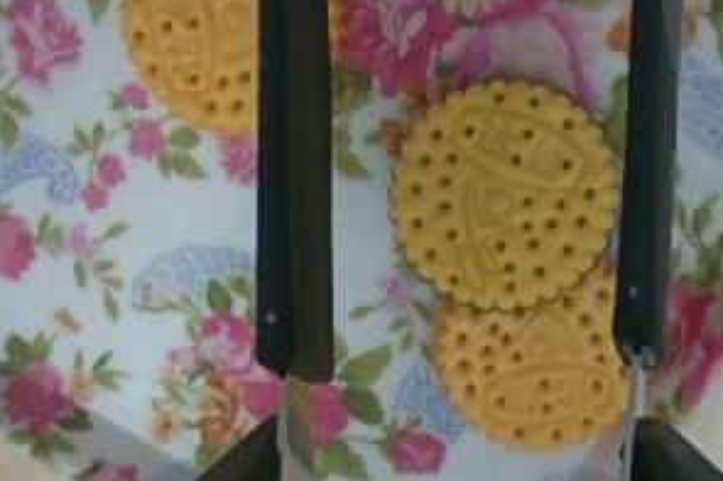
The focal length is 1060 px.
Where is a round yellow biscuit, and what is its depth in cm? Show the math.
Pixel: (508, 170)
Opposite edges: (503, 82), (503, 307)
Size in the image = 307 - 82 = 225 px
Actual size: about 4.8 cm
Depth = focal length * actual size / size in the image = 1060 * 4.8 / 225 = 22.6 cm
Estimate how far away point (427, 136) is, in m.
0.227
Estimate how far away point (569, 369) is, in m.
0.236
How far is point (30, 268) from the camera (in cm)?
25.3
